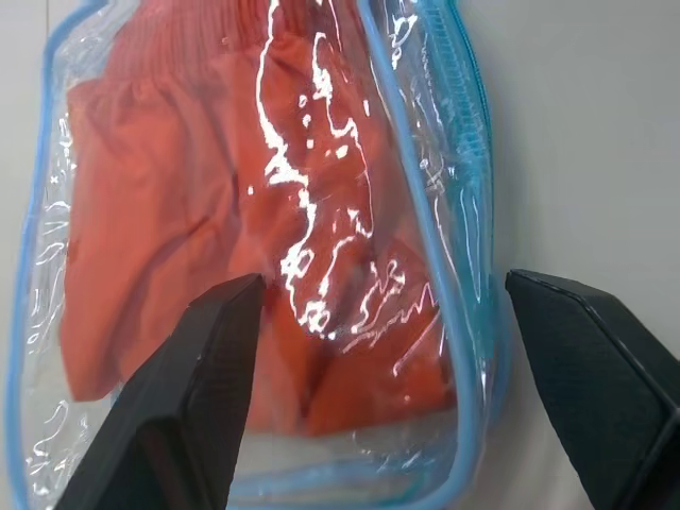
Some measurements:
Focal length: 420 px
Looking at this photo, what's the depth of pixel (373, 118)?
108 mm
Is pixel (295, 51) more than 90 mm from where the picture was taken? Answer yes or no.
yes
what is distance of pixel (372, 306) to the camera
100 mm
